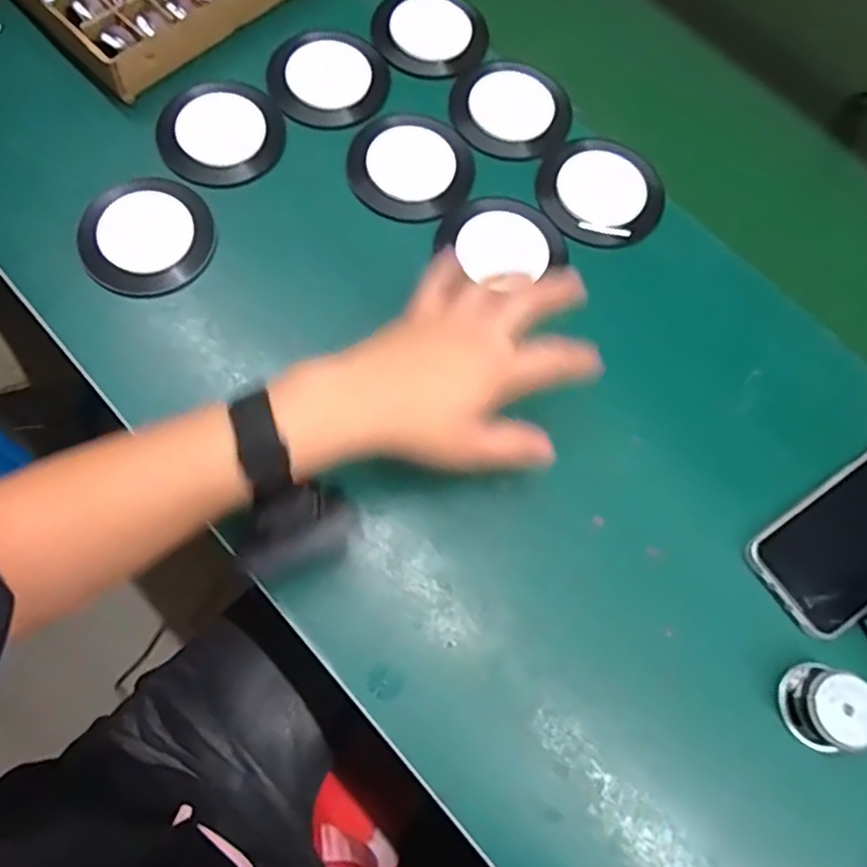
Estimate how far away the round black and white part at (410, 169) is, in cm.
51.1
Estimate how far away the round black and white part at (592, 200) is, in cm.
50.6
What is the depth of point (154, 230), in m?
0.476
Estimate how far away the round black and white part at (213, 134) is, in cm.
51.0
